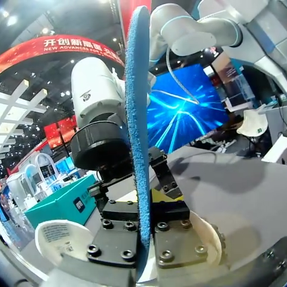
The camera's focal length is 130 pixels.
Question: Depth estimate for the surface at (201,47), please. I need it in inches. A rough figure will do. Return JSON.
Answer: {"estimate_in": 10}

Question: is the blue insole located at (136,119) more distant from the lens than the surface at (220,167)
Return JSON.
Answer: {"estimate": false}

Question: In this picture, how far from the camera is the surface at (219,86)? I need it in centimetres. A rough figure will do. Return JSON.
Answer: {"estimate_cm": 384}

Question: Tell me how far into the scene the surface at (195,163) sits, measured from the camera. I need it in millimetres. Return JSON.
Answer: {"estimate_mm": 495}

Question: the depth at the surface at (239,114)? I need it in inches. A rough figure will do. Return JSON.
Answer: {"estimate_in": 119}

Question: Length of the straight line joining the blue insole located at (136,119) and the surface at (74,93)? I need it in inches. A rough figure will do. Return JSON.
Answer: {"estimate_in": 8}

